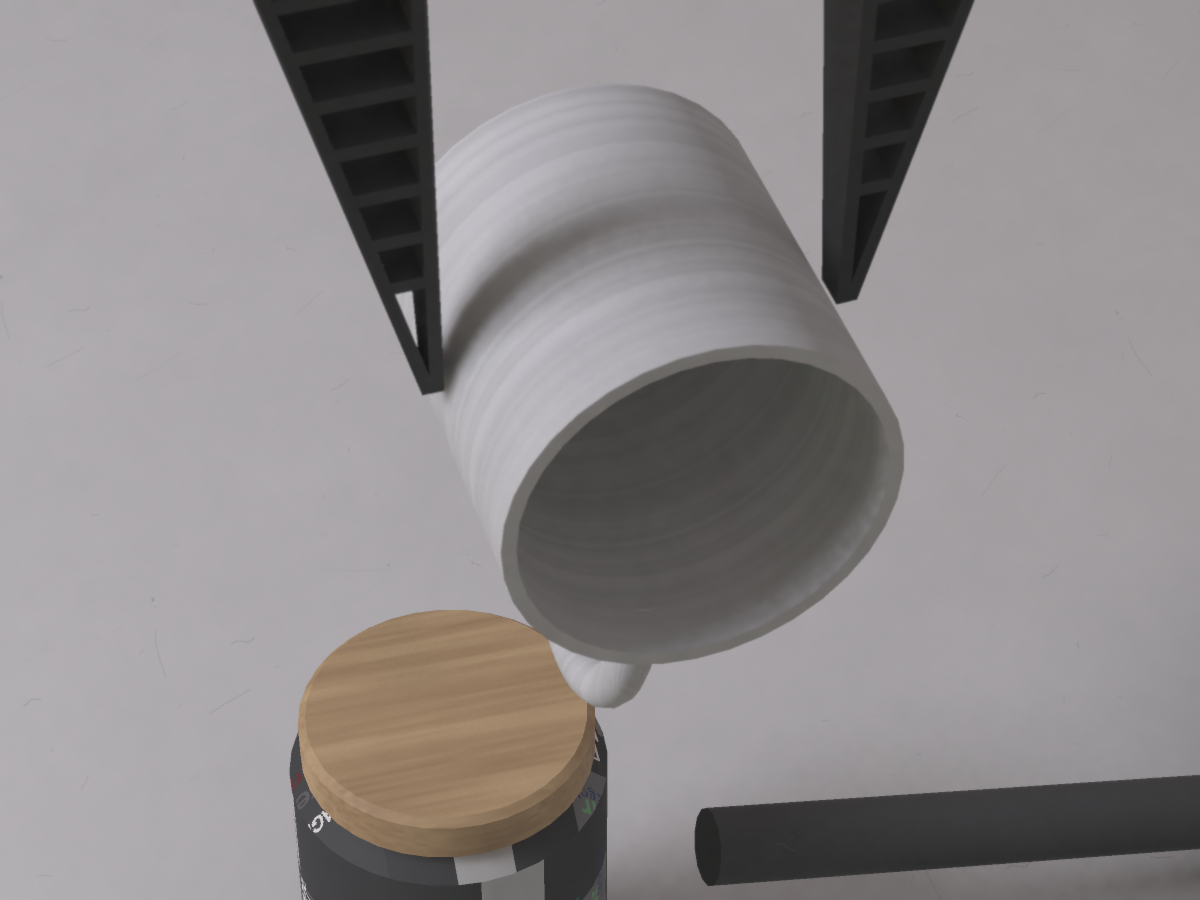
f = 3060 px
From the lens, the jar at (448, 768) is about 776mm away.
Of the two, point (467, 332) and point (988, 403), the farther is point (988, 403).
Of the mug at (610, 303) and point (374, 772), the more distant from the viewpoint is point (374, 772).
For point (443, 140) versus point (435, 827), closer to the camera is point (435, 827).
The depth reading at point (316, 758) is 779mm.
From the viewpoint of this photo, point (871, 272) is 1141mm away.
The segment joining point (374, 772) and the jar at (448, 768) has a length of 19mm.
